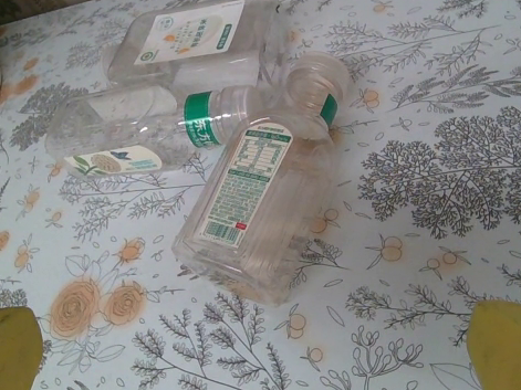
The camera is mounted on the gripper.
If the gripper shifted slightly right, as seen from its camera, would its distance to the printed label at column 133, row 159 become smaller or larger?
larger
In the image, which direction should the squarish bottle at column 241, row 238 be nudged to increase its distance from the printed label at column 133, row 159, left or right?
right
